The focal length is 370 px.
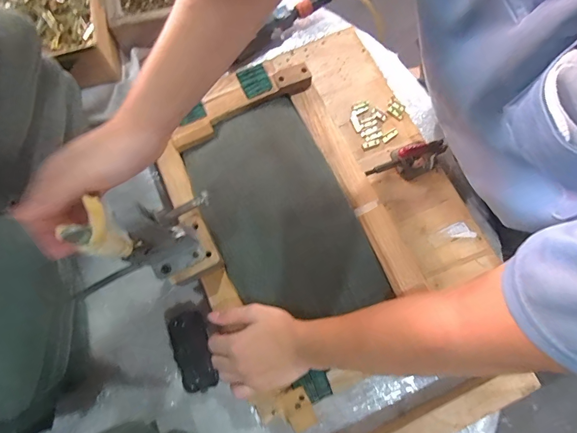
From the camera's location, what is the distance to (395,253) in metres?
0.569

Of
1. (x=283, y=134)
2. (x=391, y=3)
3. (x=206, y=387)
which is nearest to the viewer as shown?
(x=206, y=387)

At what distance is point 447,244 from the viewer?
591 mm

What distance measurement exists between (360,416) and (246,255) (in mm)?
284

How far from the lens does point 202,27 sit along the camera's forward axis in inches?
12.86

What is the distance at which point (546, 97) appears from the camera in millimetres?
188

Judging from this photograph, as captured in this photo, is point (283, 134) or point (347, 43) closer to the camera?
point (283, 134)

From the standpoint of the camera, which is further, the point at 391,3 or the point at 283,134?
the point at 391,3

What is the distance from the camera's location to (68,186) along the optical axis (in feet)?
0.999

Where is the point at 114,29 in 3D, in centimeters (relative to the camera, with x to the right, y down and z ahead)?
(-29.9, -32.2, 63.4)

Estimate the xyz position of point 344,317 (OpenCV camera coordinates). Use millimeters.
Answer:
(61, 110, 410)

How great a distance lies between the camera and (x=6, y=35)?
38.4 centimetres

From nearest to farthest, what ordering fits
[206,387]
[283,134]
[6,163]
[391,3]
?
[6,163], [206,387], [283,134], [391,3]

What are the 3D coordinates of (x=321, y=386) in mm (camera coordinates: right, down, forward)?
(44, 224, 494)

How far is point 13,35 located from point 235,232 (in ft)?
1.104

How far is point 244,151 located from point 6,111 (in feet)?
0.977

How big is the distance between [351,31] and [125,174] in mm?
542

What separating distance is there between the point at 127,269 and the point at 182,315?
0.145 m

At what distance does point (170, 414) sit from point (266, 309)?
0.716ft

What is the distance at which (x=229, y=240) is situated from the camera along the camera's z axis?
0.524m

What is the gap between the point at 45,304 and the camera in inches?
14.71

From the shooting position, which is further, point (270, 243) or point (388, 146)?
point (388, 146)

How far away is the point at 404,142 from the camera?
2.077ft
